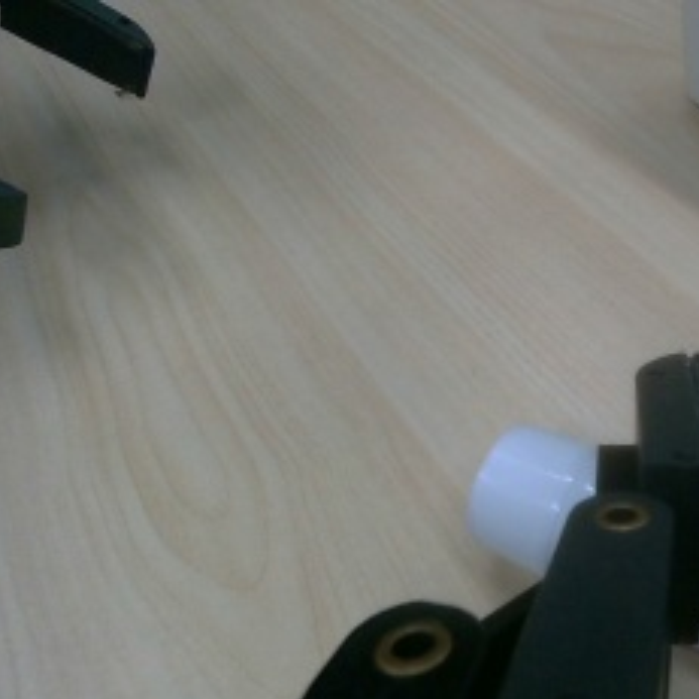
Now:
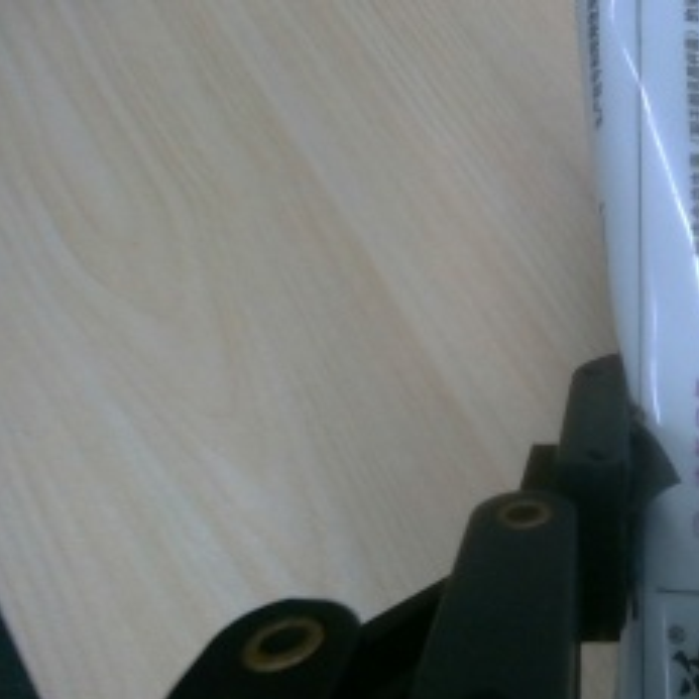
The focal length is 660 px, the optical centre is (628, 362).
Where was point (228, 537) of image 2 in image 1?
out of view
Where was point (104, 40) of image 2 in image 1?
[214, 330]
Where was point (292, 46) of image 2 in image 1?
[386, 316]
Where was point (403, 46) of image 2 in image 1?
[490, 305]
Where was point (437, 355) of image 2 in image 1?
hidden
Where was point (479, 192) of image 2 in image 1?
[574, 426]
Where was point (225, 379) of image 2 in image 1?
[308, 655]
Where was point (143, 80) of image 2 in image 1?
[246, 359]
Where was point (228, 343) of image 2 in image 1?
[313, 612]
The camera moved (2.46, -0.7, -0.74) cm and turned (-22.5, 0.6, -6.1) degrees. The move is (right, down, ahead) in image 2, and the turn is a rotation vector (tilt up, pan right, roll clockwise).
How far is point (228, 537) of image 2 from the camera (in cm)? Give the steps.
Same point in image 1: out of view, so can't triangulate
Depth ≈ 15.3 cm
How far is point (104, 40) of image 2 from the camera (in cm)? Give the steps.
Same point in image 1: (214, 330)
Lens distortion: small
Without the rotation = (214, 330) rotated by (22.5, -0.6, 6.1) degrees = (175, -4)
Disparity in x = 175 - 104 = 71 px
Pixels from centre = 175 - 628 = -453 px
Depth = (focal length * move right - pixels from centre * move ahead) / disparity = (660 * 2.46 - (-453) * (-0.74)) / 71 = (1623.6 - 335.22) / 71 = 1288.38 / 71 = 18.1 cm
